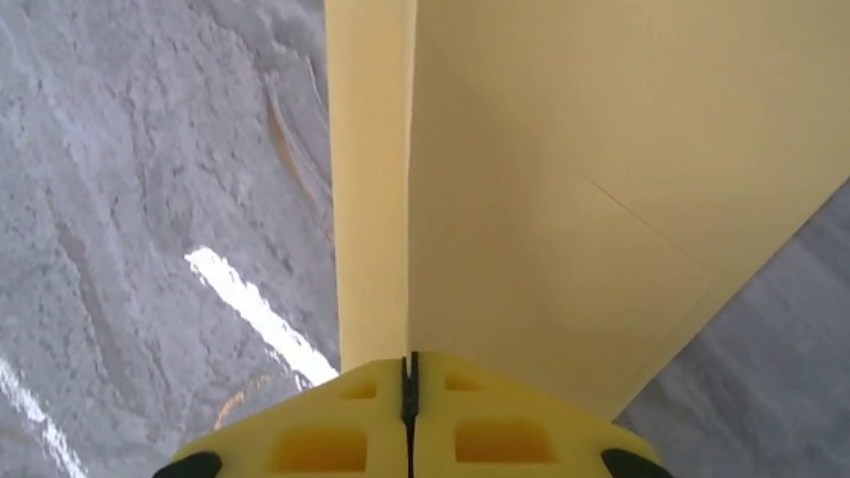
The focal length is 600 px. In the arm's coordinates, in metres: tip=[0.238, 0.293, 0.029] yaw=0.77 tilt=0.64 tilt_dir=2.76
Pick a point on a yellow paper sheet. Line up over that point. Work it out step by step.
Yellow paper sheet: at (640, 12)
Where the gripper would land: (431, 370)
Gap right in the picture ≈ 0.038 m
Gap up in the picture ≈ 0.059 m
Picture right, in the arm's axes = (cos(yaw), sin(yaw)) = (cos(0.77), sin(0.77)) = (0.718, 0.696)
Picture up, in the arm's axes = (-sin(yaw), cos(yaw)) = (-0.696, 0.718)
Move = gap right × picture right + gap up × picture up = 0.038 × (0.718, 0.696) + 0.059 × (-0.696, 0.718) = (-0.014, 0.069) m
Target = tip + move = (0.238, 0.293) + (-0.014, 0.069) = (0.224, 0.362) m
Length of the move = √((-0.014)² + 0.069²) = 0.070 m
Lined up already (within 0.02 m)? 0.070 ≥ 0.02, so no
